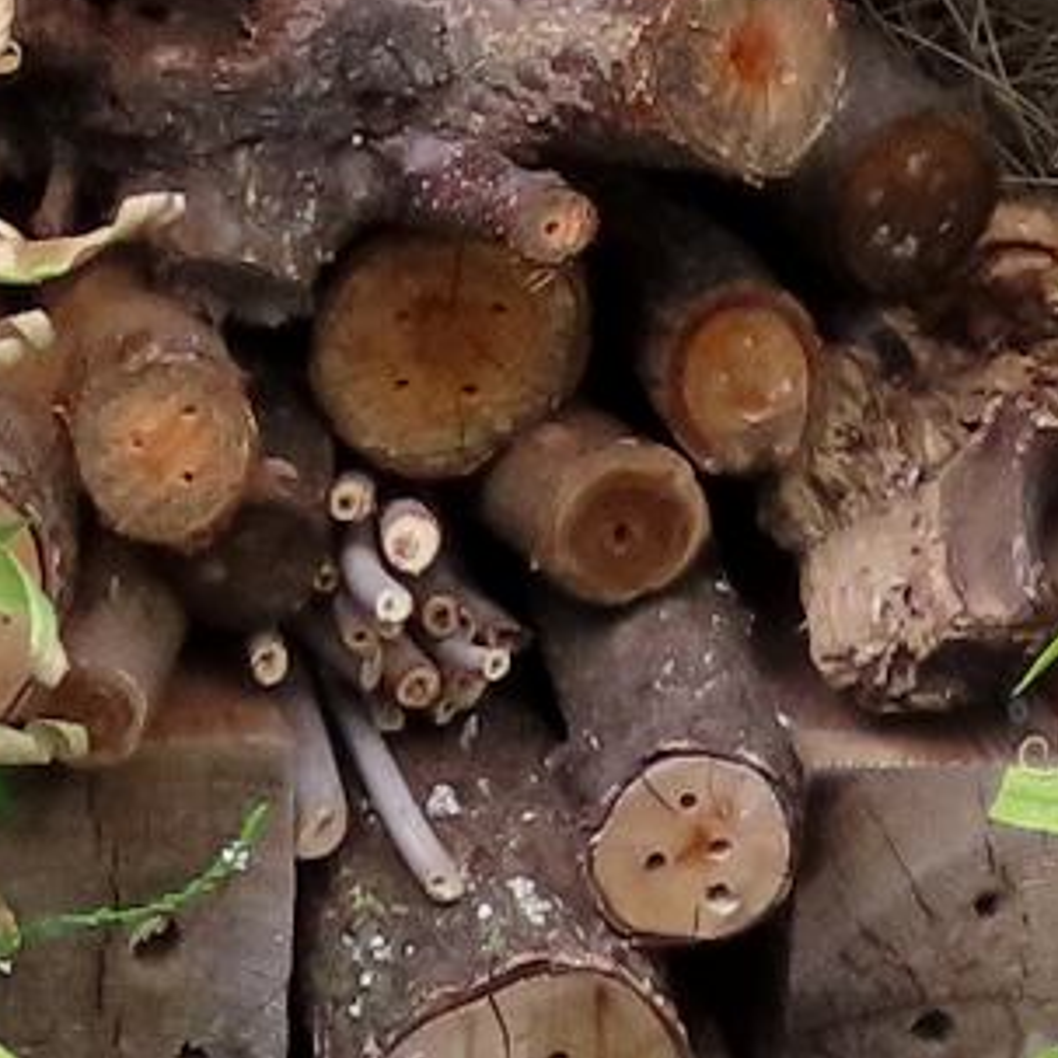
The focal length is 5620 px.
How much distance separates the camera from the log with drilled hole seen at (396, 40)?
around 4.8 feet
